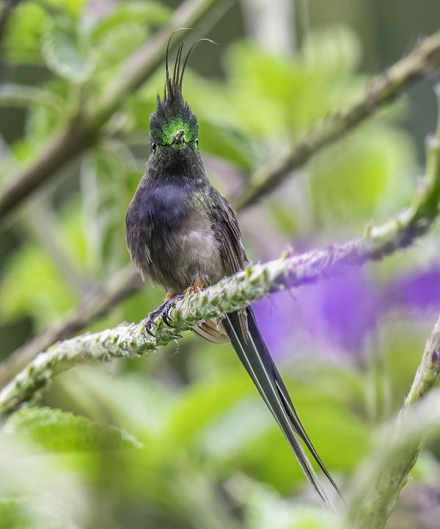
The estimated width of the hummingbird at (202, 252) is 3 cm.
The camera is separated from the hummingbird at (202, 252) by 32 cm.
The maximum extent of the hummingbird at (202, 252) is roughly 12 cm.
